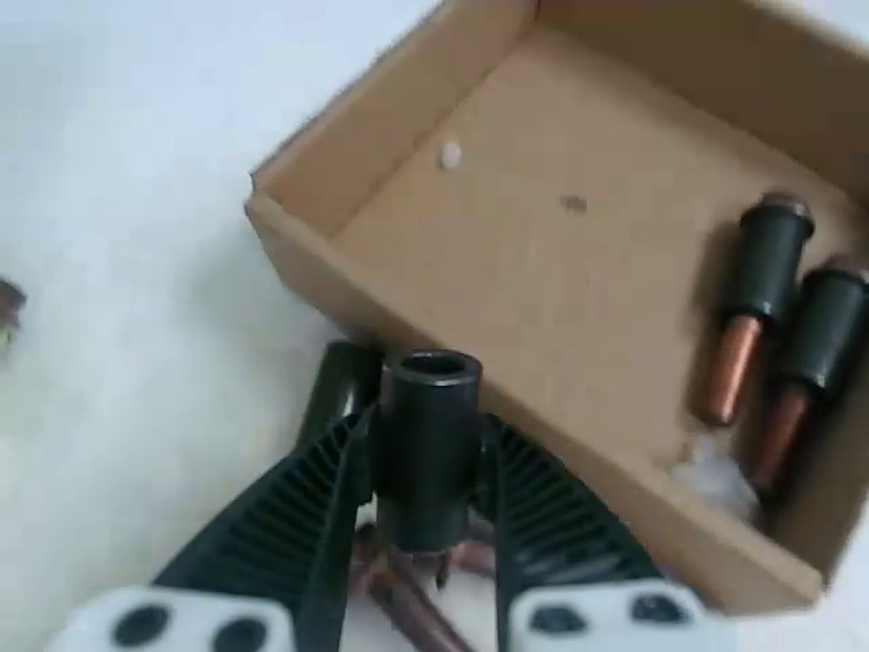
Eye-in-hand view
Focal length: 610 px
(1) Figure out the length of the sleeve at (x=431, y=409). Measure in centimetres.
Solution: 4.0 centimetres
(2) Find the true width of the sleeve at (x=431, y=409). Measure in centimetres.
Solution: 2.1 centimetres
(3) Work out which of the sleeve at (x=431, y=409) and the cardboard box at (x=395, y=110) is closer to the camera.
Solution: the sleeve
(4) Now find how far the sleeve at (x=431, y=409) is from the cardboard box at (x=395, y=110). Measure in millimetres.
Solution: 120 millimetres
